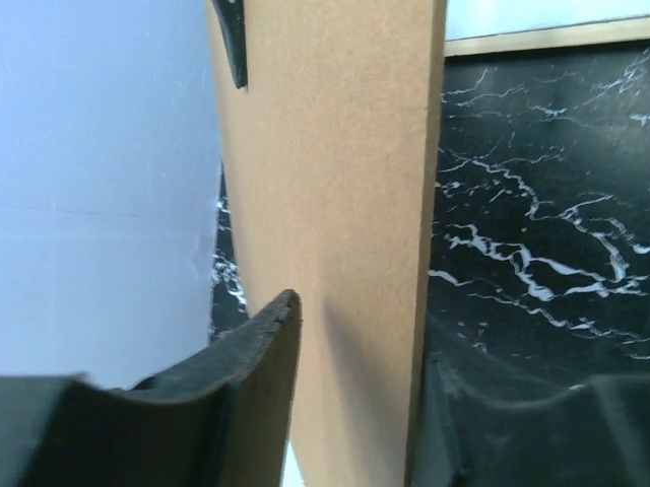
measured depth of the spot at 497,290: 40.3 centimetres
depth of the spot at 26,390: 3.4 centimetres
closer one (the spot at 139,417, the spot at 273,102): the spot at 139,417
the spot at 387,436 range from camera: 11.3 centimetres
